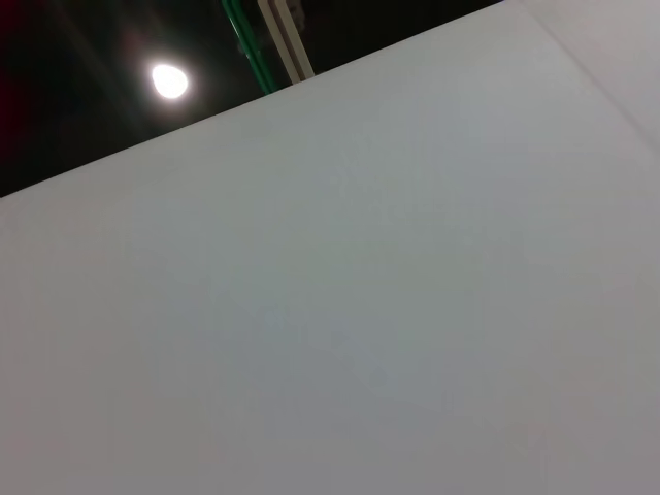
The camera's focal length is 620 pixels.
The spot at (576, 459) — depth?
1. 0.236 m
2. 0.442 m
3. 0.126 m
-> 2
